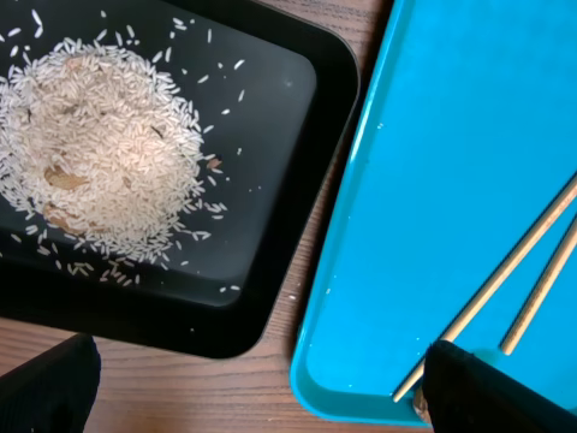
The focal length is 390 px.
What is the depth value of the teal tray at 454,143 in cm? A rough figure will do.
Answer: 25 cm.
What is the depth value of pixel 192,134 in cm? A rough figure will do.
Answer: 22 cm.
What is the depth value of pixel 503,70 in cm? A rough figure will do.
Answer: 24 cm.
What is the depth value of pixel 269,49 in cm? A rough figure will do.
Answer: 21 cm.
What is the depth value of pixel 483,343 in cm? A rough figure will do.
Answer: 31 cm.
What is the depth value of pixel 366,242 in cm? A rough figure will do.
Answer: 26 cm.
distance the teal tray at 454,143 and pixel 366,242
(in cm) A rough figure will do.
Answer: 8 cm.
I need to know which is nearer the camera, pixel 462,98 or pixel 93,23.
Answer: Pixel 93,23.
